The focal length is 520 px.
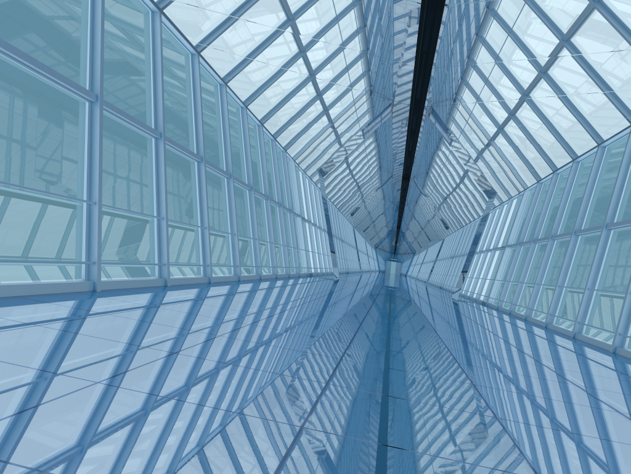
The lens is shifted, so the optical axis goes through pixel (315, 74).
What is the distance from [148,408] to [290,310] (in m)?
5.10

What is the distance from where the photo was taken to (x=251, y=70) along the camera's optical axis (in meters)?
11.1

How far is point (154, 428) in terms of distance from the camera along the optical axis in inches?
80.6

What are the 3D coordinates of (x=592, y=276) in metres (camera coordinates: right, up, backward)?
(5.60, -4.08, -10.55)

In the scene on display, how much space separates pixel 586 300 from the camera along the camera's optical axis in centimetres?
1042

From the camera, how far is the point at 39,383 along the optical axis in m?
2.37

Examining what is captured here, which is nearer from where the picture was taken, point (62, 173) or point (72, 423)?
point (72, 423)

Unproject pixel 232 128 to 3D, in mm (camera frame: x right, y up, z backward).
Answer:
(-5237, -3414, -32720)

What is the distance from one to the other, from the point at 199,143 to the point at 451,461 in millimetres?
8873

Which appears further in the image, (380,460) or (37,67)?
(37,67)

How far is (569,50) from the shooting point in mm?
7256

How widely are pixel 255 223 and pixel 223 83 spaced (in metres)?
3.86

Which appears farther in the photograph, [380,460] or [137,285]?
[137,285]

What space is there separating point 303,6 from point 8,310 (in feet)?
15.3

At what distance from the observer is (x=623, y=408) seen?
3936mm

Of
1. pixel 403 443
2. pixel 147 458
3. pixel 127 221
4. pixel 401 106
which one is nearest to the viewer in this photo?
pixel 147 458

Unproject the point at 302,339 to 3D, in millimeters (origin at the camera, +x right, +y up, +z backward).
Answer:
(-121, -2423, -4766)

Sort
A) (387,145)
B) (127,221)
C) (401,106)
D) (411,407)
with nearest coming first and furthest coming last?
(411,407) → (401,106) → (387,145) → (127,221)

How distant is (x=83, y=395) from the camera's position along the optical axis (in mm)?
2293

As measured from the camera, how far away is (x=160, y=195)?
8237 mm

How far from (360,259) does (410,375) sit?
56.3 meters

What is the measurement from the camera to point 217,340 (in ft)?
13.4

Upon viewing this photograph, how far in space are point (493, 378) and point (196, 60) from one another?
847 centimetres
